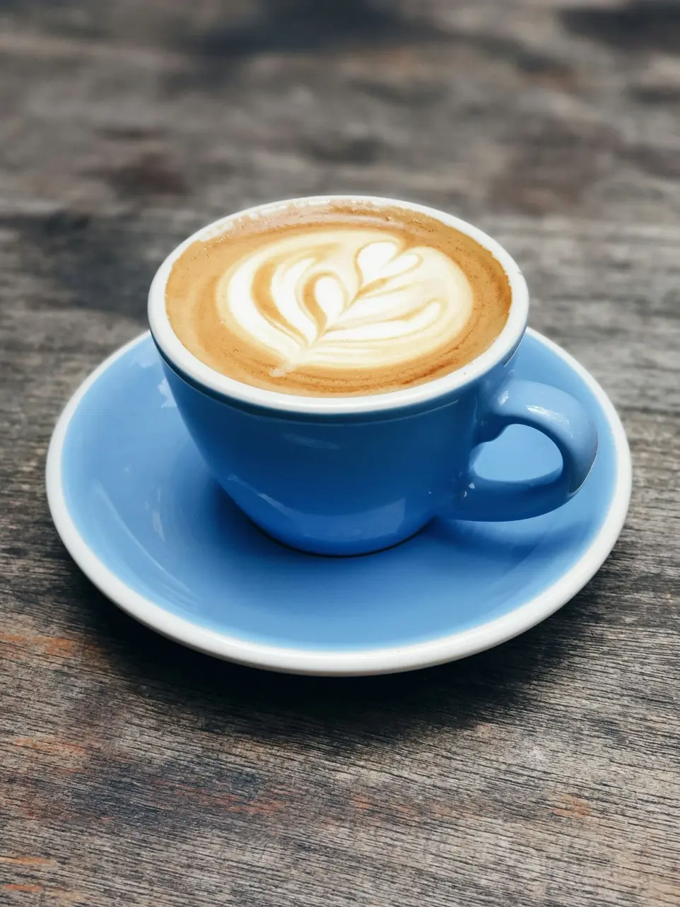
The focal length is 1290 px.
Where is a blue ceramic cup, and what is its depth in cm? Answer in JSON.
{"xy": [374, 435], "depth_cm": 30.5}
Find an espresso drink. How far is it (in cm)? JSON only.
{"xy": [337, 298], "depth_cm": 34.5}
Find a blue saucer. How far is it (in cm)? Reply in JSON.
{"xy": [297, 594], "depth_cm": 32.5}
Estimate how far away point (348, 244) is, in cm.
36.8
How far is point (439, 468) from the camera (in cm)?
32.5
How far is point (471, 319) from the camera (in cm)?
33.5
